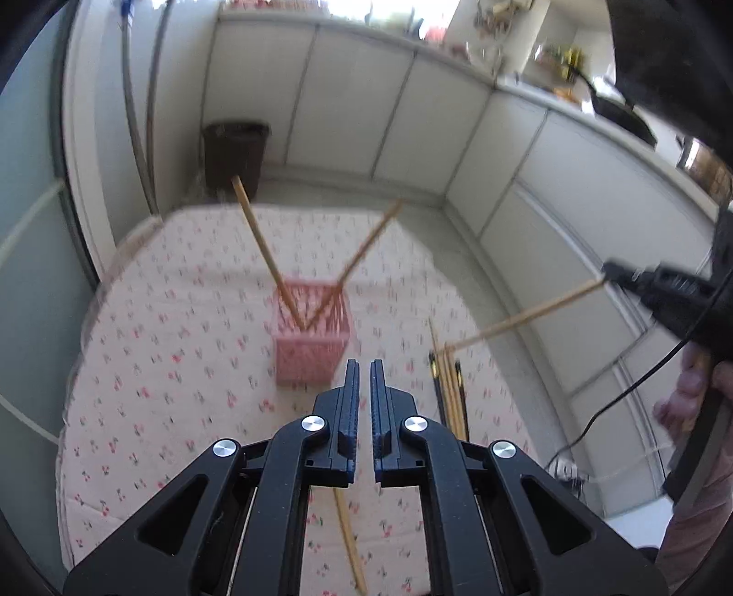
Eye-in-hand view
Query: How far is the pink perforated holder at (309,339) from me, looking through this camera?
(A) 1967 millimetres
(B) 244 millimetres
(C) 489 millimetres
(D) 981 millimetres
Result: (B)
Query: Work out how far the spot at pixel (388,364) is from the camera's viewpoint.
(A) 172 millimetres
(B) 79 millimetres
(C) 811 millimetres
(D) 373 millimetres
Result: (D)
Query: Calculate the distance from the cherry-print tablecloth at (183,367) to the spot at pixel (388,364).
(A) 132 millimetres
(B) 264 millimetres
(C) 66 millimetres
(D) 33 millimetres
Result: (B)
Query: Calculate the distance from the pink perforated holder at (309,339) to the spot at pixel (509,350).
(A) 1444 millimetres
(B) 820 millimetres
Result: (B)
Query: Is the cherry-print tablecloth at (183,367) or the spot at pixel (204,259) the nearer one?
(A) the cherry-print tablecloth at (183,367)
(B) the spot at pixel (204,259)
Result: (A)
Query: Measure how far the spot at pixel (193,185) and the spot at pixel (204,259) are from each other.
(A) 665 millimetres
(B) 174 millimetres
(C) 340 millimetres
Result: (A)
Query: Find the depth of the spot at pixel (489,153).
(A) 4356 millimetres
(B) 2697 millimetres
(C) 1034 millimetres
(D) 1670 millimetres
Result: (C)
